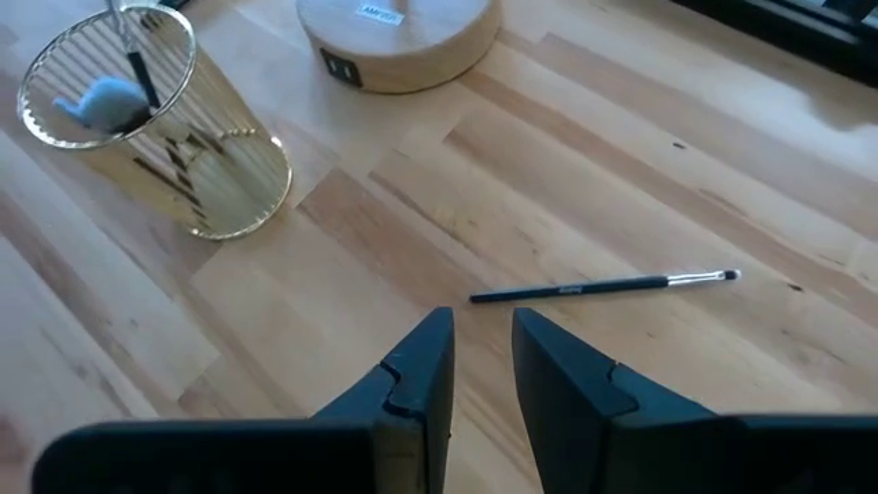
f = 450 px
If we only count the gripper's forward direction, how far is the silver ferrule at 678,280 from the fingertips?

125 millimetres

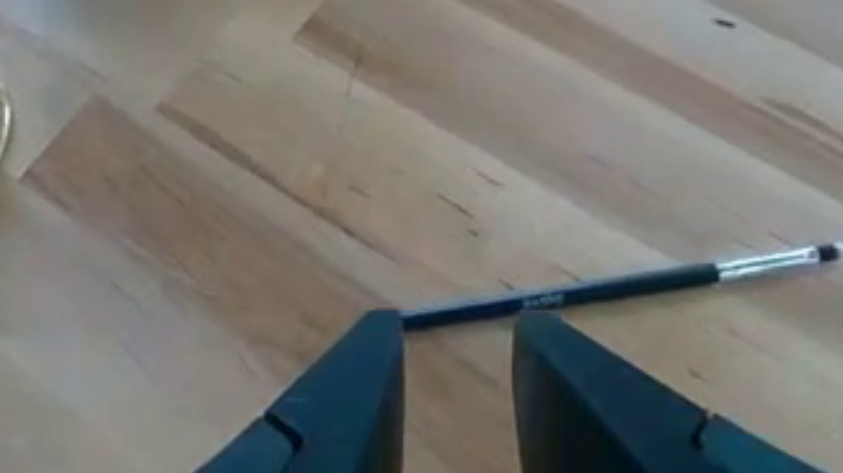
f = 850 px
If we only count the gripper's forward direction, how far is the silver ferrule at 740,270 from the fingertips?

130 millimetres

